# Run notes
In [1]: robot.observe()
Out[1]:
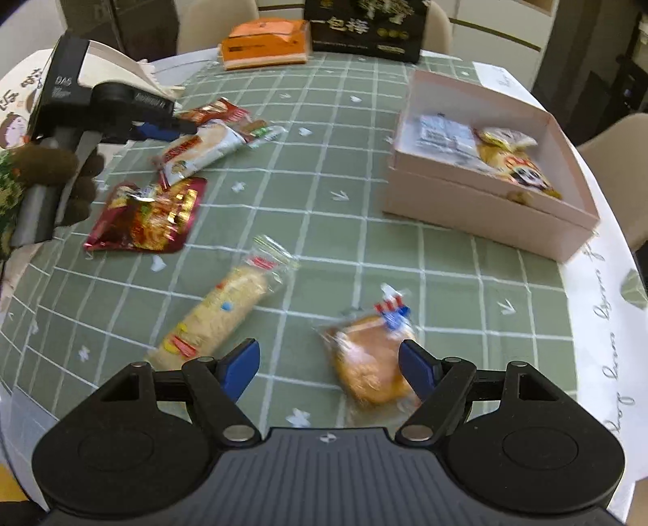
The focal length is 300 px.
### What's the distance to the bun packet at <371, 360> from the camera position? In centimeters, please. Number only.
17.1

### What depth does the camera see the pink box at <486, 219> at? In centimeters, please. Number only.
22.2

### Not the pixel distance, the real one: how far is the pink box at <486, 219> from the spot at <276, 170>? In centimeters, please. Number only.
20.0

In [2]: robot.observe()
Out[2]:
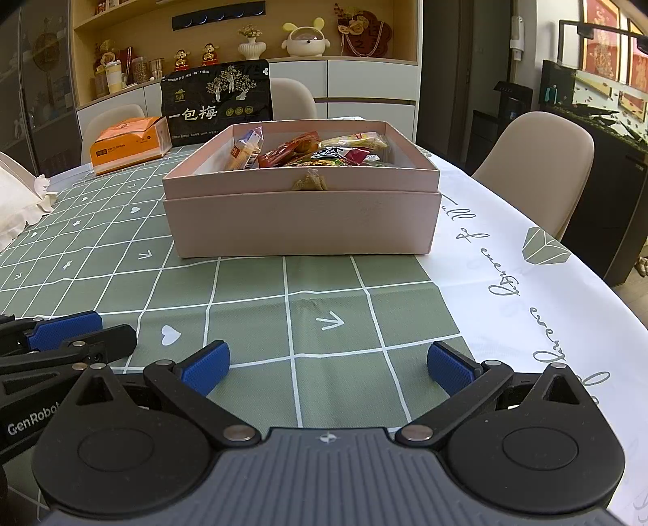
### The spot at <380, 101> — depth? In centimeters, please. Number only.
117.9

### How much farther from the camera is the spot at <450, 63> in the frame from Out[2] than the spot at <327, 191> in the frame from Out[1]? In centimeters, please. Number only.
193.5

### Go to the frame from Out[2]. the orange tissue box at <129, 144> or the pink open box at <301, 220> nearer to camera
pink open box

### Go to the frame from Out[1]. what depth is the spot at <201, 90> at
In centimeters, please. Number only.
39.6

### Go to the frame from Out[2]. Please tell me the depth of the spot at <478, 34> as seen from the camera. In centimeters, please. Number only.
195.3

